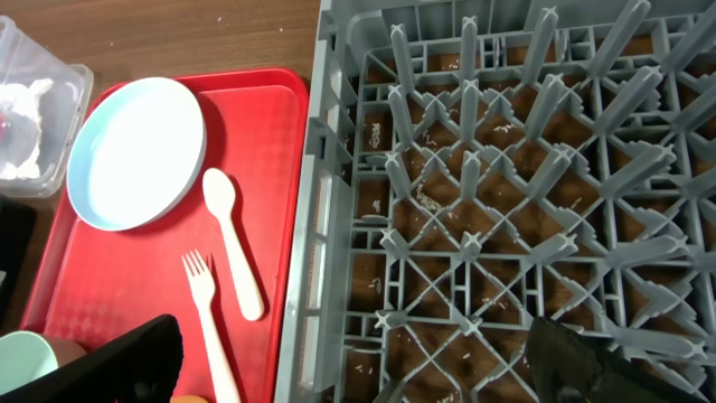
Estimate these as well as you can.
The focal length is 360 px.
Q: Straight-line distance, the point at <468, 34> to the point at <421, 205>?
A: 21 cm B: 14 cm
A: B
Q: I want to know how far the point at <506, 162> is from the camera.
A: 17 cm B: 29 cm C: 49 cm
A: B
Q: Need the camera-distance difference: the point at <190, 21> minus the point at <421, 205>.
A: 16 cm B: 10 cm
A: A
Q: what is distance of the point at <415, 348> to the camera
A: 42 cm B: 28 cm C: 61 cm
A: B
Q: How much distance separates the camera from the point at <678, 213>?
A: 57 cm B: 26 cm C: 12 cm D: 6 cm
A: B
